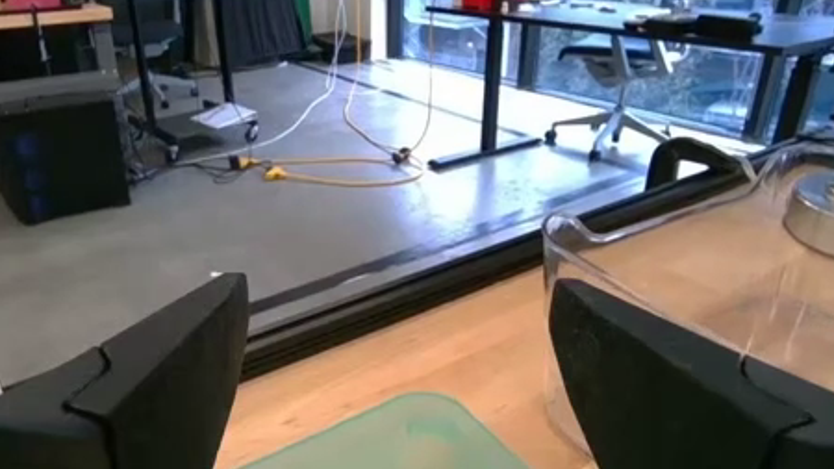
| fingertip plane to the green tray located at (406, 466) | 3 in |
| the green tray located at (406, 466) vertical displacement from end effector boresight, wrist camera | 4 in down |
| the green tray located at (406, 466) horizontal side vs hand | Right |
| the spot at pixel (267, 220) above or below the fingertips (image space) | Above |
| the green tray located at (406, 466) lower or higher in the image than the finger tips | Lower |
